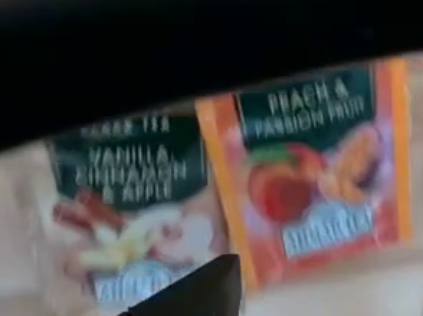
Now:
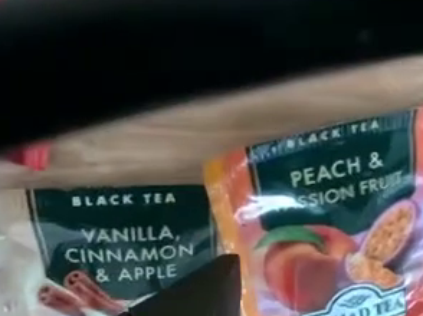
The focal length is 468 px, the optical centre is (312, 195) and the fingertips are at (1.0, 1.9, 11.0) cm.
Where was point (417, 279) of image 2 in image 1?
[381, 197]
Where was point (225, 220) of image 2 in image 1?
[213, 143]
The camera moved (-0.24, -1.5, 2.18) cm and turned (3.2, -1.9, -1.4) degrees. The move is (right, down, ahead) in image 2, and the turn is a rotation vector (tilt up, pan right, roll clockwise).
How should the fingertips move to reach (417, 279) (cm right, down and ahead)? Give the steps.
Match in image 1: (381, 197)
Lens distortion: small
Corrected for the turn = (381, 197) rotated by (-3.2, 1.9, 1.4) degrees = (397, 225)
Parallax in y = 225 - 279 = -54 px
Pixels from centre = 225 - 195 = 30 px
Depth = (focal length * move down - pixels from centre * move ahead) / parallax = (468 * (-1.5) - 30 * 2.18) / (-54) = (-702 - 65.4) / (-54) = -767.4 / (-54) = 14.2 cm
Right of the camera = (x - centre x) * depth / focal length = (417 - 312) * 14.2 / 468 = 3.2 cm
Down from the camera = (y - centre y) * depth / focal length = (279 - 195) * 14.2 / 468 = 2.5 cm
Offset = (right, down, depth) - fingertips = (3.2, 2.5, 14.2) - (1.0, 1.9, 11.0) = (2.2, 0.6, 3.2) cm
Between the fingers? no
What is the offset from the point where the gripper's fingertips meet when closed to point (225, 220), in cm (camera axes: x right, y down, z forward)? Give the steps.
Match in image 1: (213, 143)
Lens distortion: small
Corrected for the turn = (213, 143) rotated by (-3.2, 1.9, 1.4) degrees = (231, 167)
Parallax in y = 167 - 220 = -53 px
Pixels from centre = 167 - 195 = -28 px
Depth = (focal length * move down - pixels from centre * move ahead) / parallax = (468 * (-1.5) - (-28) * 2.18) / (-53) = (-702 - (-61.04)) / (-53) = -640.96 / (-53) = 12.1 cm
Right of the camera = (x - centre x) * depth / focal length = (225 - 312) * 12.1 / 468 = -2.2 cm
Down from the camera = (y - centre y) * depth / focal length = (220 - 195) * 12.1 / 468 = 0.6 cm
Offset = (right, down, depth) - fingertips = (-2.2, 0.6, 12.1) - (1.0, 1.9, 11.0) = (-3.2, -1.3, 1.1) cm
Between the fingers? maybe
